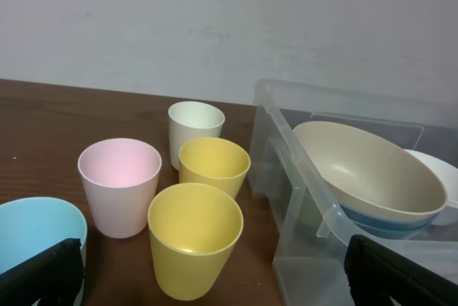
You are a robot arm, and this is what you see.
Is the white cup at (x=196, y=118) leftwards compared to the claw? Yes or no?
yes
how much further forward from the jaw tips to the blue cup at (x=26, y=224)
A rough figure will do.
Something like 92 mm.
How far does the hand have to reach forward to get level with the white cup at (x=196, y=118)? A rough figure will do.
Roughly 301 mm.
Is the pink cup at (x=119, y=162) left or right of the gripper, and by how much? A rough figure will do.
From here, 96 mm to the left.
I need to line up with the blue cup at (x=26, y=224). How far sideways? A rough figure will do.
139 mm to the left or so.
Ignoring left-right and up-down, how far ahead of the fingers along the gripper's axis is the pink cup at (x=119, y=162)? A rough figure will do.
The pink cup at (x=119, y=162) is 189 mm ahead.
